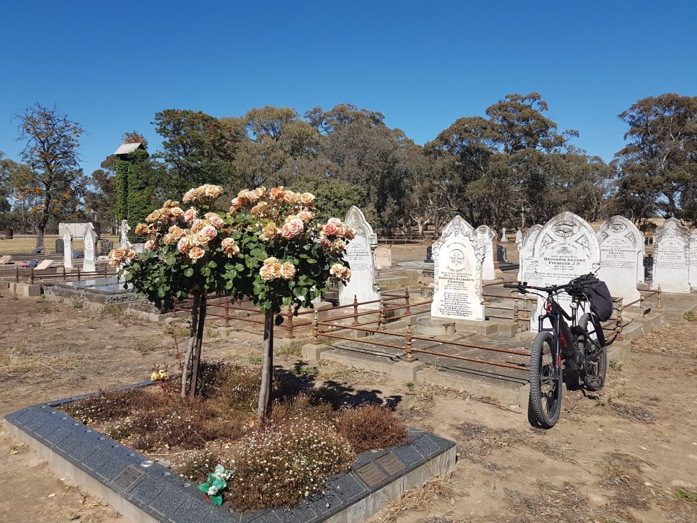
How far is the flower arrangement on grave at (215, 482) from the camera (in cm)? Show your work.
Opposite edges: (224, 466), (207, 498)
Actual size ~ 28.0 cm
Size in pixels = sqrt((224 - 207)**2 + (498 - 466)**2) = 36 px
Focal length ~ 480 px
Distance = focal length * actual size / size in pixels = 480 * 28.0 / 36 = 373.3 cm
